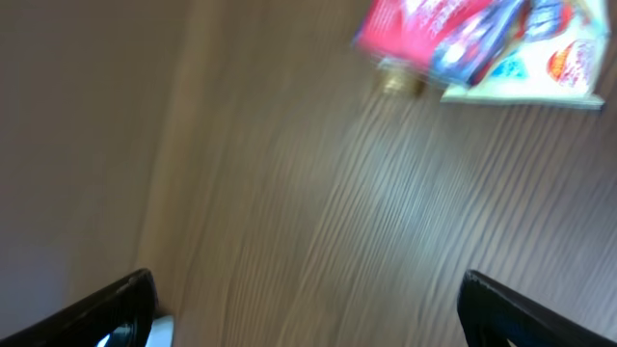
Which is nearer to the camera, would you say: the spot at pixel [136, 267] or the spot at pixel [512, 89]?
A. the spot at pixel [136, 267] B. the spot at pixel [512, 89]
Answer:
B.
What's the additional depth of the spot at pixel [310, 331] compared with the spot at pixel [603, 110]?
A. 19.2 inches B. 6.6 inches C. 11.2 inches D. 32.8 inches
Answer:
B.
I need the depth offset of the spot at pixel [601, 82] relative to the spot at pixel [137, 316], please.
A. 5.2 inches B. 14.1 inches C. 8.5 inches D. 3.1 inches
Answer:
C.
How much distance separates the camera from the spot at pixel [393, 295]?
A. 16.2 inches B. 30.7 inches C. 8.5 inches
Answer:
A.
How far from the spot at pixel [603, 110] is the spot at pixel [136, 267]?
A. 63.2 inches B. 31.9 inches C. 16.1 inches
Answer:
B.
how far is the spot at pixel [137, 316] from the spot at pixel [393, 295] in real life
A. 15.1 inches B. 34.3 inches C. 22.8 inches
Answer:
A.
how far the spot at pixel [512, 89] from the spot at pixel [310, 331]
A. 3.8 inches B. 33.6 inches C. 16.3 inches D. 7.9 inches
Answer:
C.
